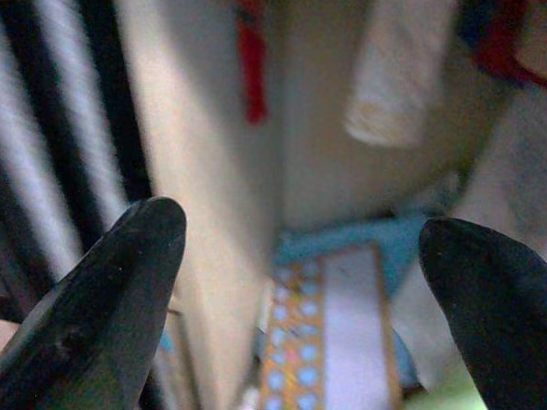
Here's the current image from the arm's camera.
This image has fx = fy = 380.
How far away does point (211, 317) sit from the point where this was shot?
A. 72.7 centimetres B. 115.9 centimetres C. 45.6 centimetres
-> C.
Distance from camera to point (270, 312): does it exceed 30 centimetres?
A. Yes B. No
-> A.
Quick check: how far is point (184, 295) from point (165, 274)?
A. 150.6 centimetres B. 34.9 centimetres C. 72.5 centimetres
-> B.
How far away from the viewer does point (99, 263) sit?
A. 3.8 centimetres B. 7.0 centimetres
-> B.
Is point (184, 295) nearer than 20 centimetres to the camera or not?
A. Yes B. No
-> B.
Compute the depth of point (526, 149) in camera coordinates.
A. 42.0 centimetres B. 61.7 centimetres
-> A.
